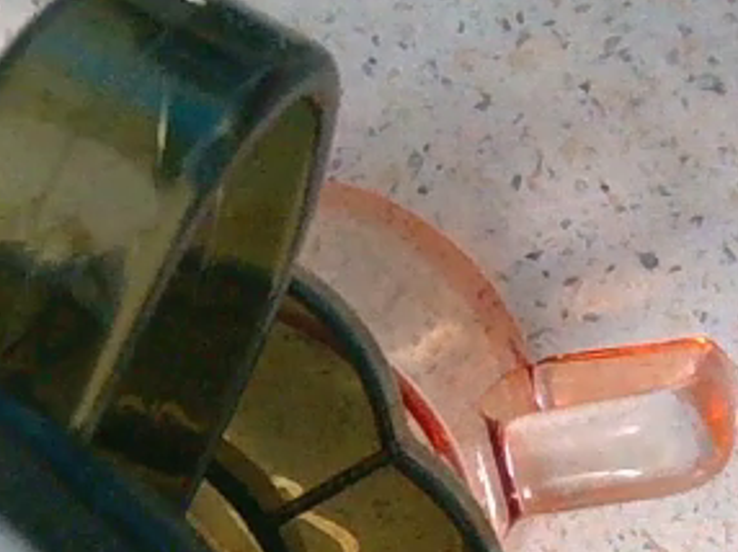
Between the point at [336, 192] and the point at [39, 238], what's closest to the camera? the point at [39, 238]
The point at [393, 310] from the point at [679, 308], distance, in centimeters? 5.8 cm
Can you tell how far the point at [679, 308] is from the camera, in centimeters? 20.7 cm
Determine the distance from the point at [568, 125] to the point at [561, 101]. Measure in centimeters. 0.5 cm
